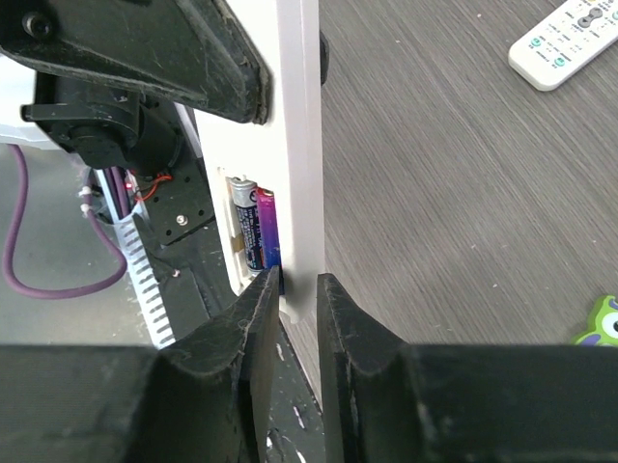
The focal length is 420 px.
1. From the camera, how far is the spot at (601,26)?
319 mm
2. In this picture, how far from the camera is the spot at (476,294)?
330 mm
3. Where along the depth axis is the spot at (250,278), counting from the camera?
159 mm
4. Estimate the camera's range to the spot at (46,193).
484 mm
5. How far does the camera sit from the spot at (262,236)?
143 mm
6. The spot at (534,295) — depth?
318 mm
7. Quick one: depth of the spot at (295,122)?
111 mm
